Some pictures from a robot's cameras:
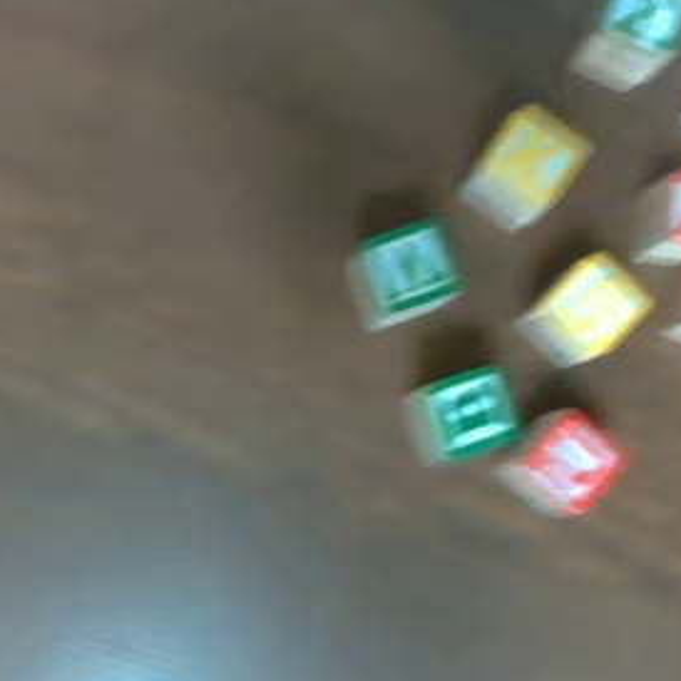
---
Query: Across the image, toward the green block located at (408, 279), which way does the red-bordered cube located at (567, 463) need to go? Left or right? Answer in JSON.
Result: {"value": "left"}
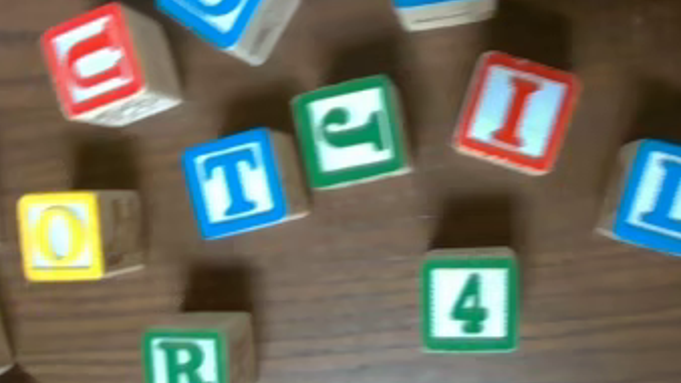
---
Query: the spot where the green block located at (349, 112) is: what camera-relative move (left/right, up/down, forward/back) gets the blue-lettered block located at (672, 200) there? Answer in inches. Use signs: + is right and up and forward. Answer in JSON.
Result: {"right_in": -4, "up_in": 1, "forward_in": 0}
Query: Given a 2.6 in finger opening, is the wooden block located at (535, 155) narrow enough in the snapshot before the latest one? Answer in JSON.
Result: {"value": true}
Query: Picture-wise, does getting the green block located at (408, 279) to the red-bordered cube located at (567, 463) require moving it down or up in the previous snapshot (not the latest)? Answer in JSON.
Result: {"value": "down"}
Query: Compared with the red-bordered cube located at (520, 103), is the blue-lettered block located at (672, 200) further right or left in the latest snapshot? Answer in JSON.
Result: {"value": "right"}
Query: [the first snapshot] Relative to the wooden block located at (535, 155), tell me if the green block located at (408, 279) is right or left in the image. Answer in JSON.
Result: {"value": "left"}
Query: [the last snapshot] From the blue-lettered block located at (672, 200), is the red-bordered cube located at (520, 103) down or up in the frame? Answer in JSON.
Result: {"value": "up"}
